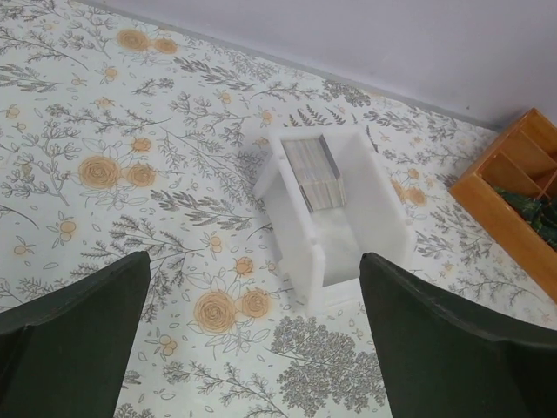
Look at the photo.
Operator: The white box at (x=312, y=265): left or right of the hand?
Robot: right
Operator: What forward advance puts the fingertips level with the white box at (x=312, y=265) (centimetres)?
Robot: 9.4
